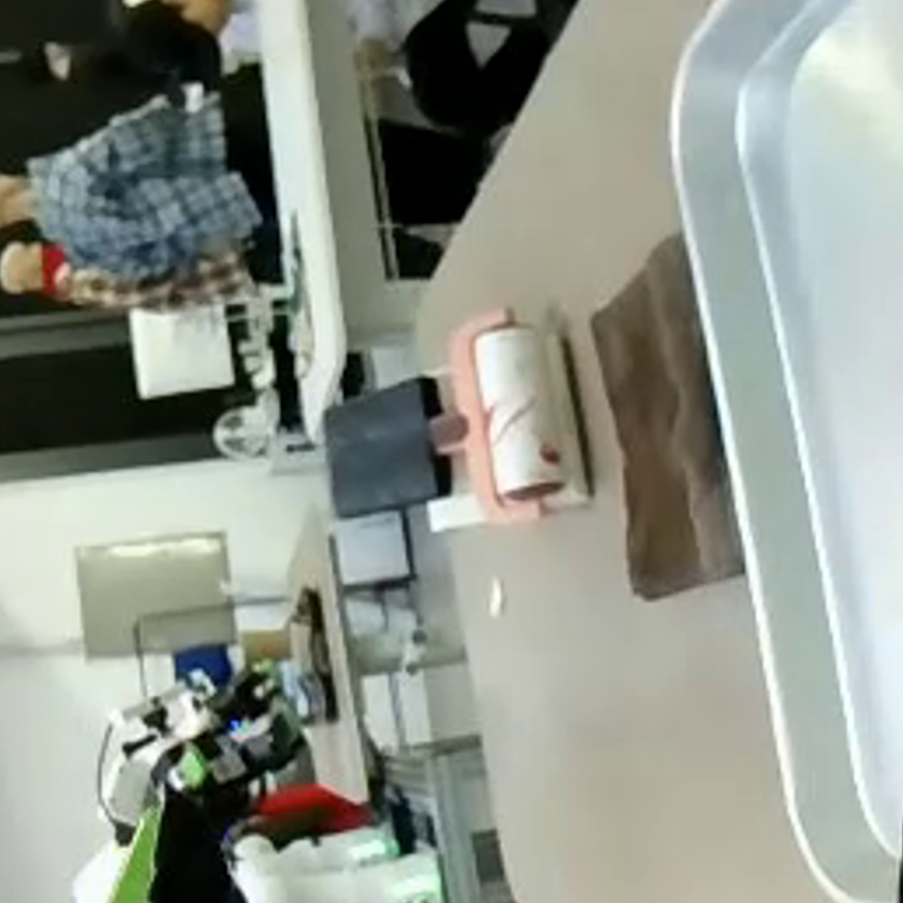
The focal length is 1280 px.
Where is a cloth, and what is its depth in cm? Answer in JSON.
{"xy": [645, 334], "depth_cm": 66.9}
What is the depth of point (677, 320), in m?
0.620
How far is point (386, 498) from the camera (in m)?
0.858
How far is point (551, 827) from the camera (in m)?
1.014
